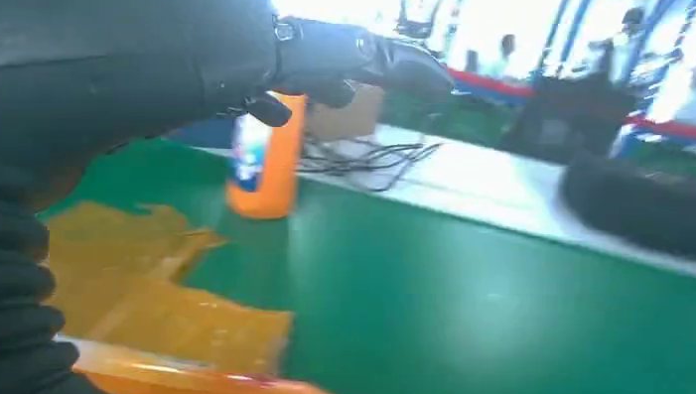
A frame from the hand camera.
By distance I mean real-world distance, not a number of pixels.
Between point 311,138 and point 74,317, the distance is twenty-five inches.
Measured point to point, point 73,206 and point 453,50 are one hundred twenty-eight inches apart.
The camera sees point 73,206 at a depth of nineteen inches.
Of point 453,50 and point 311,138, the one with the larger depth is point 453,50.
